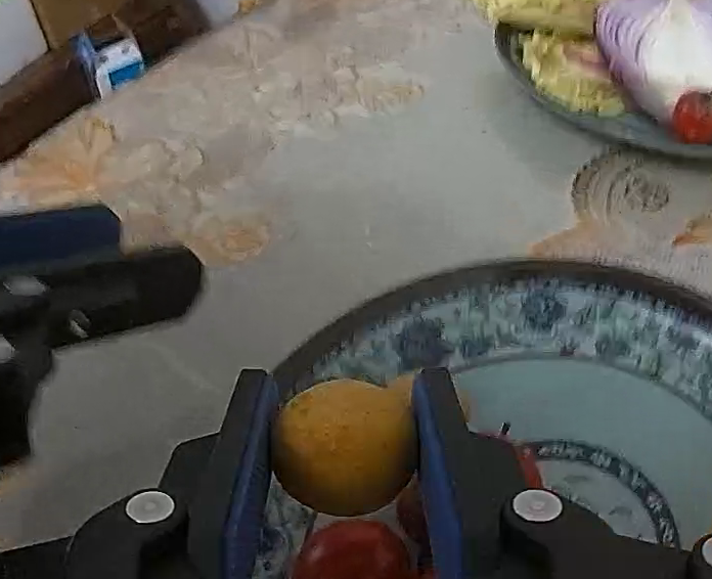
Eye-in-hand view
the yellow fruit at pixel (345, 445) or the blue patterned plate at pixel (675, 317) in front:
the yellow fruit
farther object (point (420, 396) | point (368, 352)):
point (368, 352)
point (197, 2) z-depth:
62 inches
